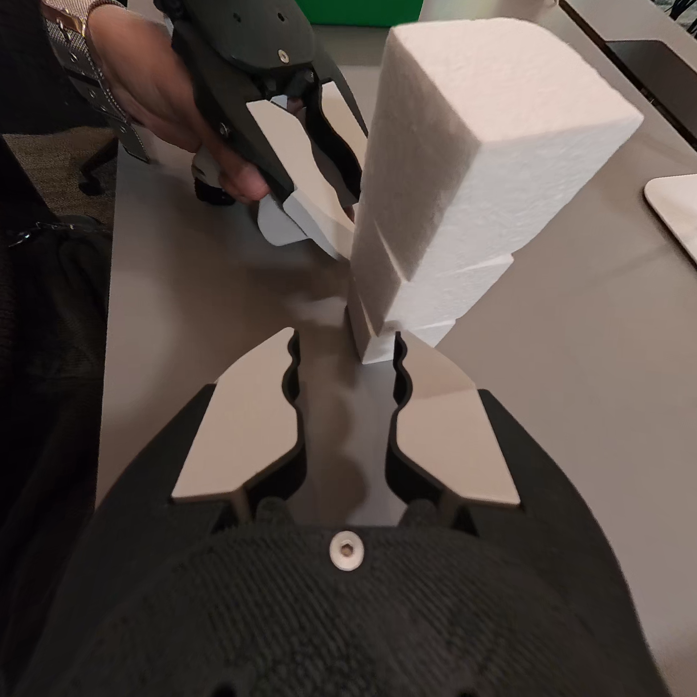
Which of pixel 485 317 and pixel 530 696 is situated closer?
pixel 530 696

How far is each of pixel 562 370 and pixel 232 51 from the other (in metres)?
0.262

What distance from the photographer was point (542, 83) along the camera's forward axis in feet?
0.228

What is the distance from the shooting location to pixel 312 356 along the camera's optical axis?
7.70 inches

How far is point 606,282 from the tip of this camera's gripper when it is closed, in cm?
23.7

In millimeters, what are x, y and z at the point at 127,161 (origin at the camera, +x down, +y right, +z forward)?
(-157, -185, 245)

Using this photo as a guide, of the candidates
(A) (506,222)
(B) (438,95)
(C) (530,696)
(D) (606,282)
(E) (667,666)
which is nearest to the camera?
(C) (530,696)

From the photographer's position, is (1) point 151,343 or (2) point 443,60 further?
(1) point 151,343

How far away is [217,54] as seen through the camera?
0.129m

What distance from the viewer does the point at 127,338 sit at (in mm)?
189

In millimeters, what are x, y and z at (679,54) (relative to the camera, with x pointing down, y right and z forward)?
(-405, 455, 403)

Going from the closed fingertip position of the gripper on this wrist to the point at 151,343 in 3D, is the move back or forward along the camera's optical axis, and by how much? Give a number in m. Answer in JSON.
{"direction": "forward", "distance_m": 0.044}

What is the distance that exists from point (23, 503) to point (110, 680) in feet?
0.744

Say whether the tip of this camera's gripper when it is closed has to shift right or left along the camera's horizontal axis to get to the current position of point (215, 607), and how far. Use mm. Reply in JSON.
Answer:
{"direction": "left", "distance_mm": 20}

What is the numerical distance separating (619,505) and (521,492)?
17.9cm

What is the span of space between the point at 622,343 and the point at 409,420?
0.771 ft

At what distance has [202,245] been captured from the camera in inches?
8.71

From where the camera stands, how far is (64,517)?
190 mm

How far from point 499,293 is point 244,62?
0.209 meters

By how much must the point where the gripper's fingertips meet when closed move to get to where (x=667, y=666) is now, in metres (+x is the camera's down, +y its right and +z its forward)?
(0.168, 0.162, 0.002)

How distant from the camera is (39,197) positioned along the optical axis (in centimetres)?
34.4

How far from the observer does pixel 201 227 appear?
22.8 centimetres

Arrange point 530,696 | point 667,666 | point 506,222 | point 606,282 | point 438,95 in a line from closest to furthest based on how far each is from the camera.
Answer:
point 530,696, point 438,95, point 506,222, point 667,666, point 606,282

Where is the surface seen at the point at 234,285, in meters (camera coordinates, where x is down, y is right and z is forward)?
(-0.045, -0.082, 0.211)

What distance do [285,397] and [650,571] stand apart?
231 mm

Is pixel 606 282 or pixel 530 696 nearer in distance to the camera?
pixel 530 696

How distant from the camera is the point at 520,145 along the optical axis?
0.212ft
